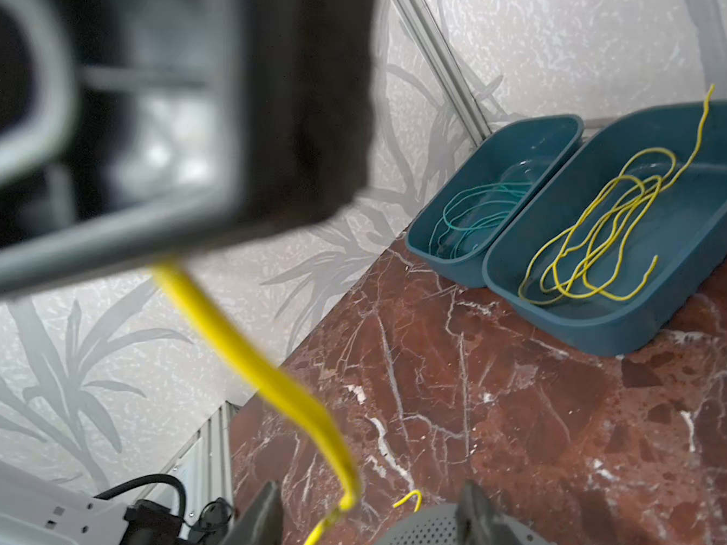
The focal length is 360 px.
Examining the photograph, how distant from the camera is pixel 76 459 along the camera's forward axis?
0.660m

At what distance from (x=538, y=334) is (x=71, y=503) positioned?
48.1 centimetres

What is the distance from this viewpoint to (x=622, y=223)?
1.242 feet

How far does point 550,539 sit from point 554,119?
1.461 feet

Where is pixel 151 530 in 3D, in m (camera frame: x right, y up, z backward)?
(-0.227, -0.260, -0.384)

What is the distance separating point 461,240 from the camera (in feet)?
1.798

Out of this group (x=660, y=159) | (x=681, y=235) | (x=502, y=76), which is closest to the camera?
(x=681, y=235)

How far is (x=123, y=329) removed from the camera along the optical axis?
2.074ft

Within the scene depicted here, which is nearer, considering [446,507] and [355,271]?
[446,507]

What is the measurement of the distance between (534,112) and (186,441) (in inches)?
34.22

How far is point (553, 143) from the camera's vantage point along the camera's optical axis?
0.507 m

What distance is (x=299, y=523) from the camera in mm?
417

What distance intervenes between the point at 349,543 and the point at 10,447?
2.103ft

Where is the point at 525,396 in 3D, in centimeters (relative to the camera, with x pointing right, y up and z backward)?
(15.3, -11.0, -34.0)

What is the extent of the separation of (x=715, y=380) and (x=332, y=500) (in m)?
0.367

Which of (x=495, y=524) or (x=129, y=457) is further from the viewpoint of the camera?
(x=129, y=457)

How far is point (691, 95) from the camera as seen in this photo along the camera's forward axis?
0.428 metres

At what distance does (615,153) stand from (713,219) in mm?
168

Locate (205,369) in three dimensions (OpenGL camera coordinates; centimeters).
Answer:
(-30.5, -17.6, -70.2)

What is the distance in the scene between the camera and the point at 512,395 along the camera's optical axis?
13.79 inches

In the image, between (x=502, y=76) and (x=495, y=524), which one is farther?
(x=502, y=76)

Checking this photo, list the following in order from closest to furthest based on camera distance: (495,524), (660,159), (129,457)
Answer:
(495,524), (660,159), (129,457)

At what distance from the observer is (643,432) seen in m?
0.266
